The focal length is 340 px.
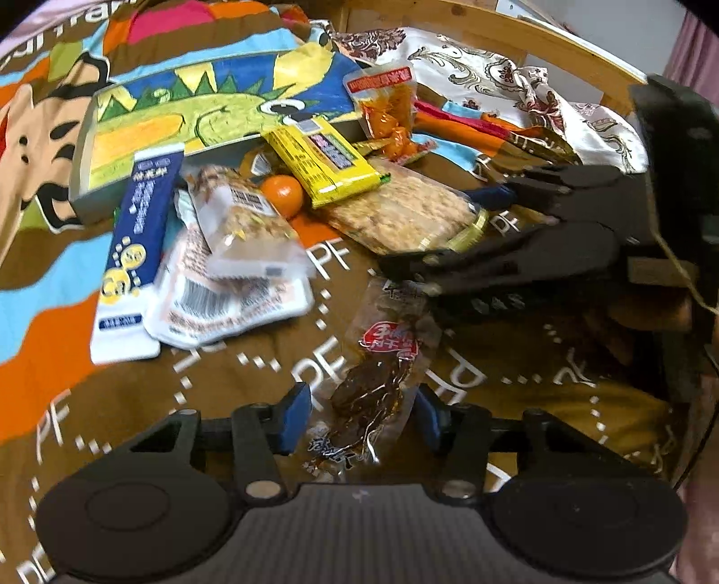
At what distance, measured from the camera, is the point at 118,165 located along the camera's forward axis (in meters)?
0.24

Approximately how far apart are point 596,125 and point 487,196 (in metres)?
0.26

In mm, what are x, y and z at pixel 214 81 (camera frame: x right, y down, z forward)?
(-198, -311, 337)

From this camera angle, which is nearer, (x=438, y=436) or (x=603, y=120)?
(x=438, y=436)

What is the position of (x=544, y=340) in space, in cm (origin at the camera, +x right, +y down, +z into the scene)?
(11.0, 1.7, 17.8)

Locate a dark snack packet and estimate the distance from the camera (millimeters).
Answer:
[375, 387], 147 millimeters

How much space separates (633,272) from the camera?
0.321 ft

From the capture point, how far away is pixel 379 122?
0.887 feet

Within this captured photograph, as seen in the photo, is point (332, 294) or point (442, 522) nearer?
point (442, 522)

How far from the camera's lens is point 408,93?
253 mm

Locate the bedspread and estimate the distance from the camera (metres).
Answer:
(135,404), 0.123 metres

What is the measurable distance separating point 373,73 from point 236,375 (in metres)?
0.27

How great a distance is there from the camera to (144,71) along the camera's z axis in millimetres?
299

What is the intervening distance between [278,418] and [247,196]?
0.435ft

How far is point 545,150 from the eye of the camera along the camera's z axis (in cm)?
26.2

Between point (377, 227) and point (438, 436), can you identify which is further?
point (377, 227)

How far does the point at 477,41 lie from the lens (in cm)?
38.9

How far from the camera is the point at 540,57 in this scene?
0.33 m

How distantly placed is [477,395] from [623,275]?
0.09 m
